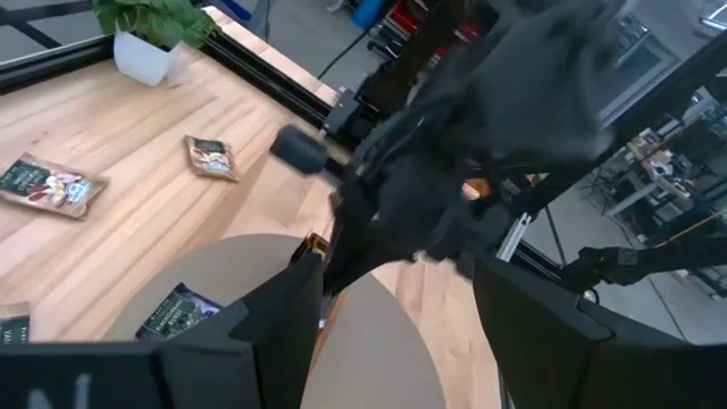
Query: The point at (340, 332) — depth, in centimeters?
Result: 44.4 centimeters.
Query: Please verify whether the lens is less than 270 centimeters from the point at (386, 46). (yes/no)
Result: No.
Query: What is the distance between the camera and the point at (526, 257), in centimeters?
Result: 81.3 centimeters.
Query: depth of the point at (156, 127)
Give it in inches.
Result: 19.2 inches.
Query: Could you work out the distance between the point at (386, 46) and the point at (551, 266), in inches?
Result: 137.7 inches.
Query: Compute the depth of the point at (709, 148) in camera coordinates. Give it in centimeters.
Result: 427.2 centimeters.
